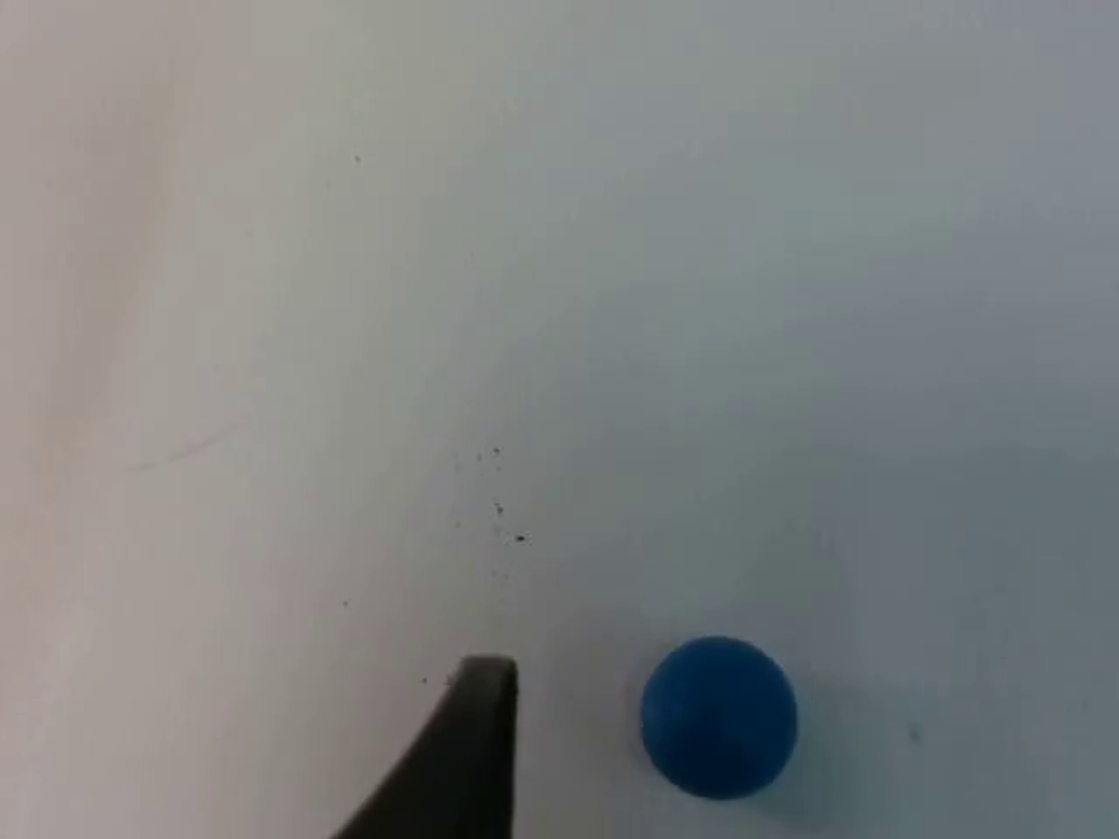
For a 7.7 centimetres opening, is the ball narrow enough? True or false? true
Report the depth value at the ball. Tell me briefly. The estimated depth of the ball from the camera is 28.5 centimetres.
